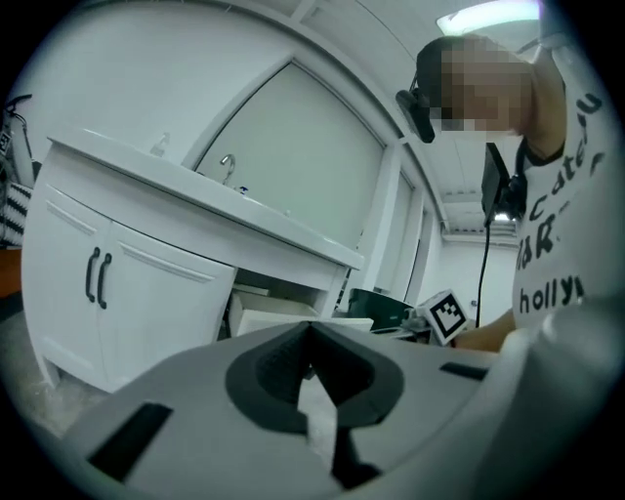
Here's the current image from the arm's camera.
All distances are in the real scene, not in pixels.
The straight-line distance between the spot at pixel (433, 333) and the spot at pixel (364, 170) is 174 cm.
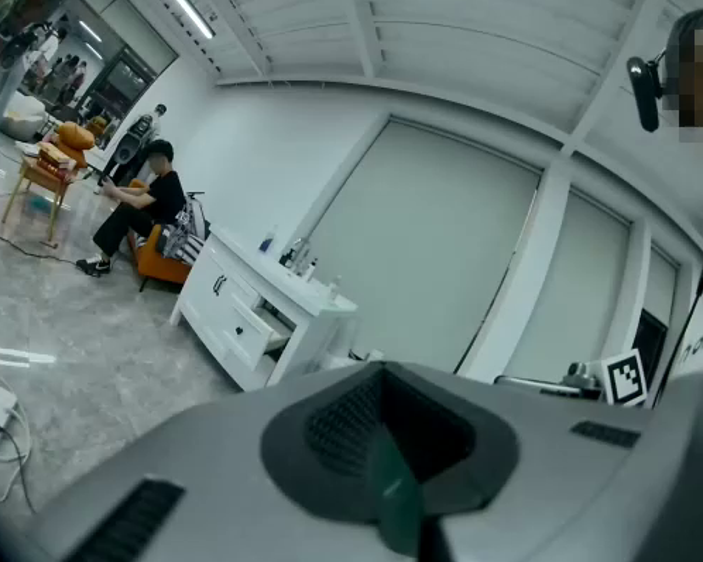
The straight-line distance between the spot at pixel (469, 140) and the spot at pixel (494, 307) is 148 cm.
